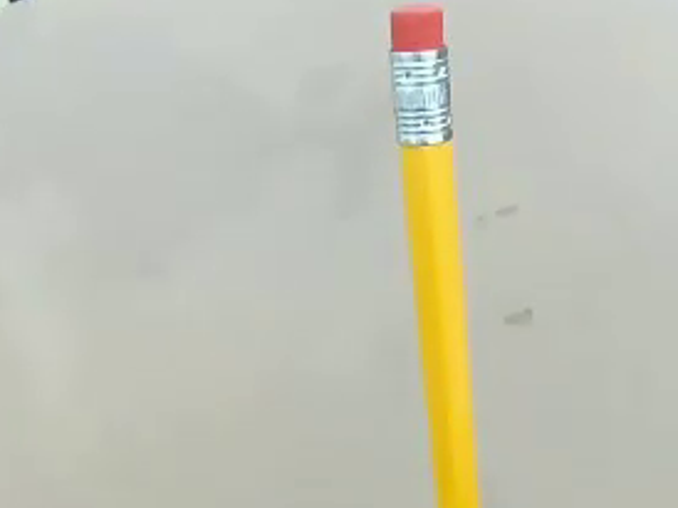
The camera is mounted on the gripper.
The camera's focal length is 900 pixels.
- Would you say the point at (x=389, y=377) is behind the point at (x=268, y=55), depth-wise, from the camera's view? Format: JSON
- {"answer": false}
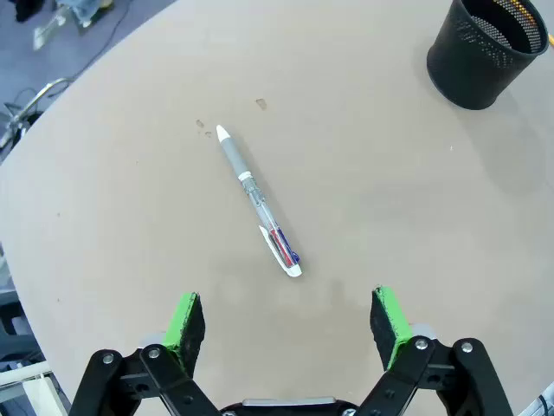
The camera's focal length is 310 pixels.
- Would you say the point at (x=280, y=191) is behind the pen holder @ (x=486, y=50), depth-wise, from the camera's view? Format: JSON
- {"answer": true}
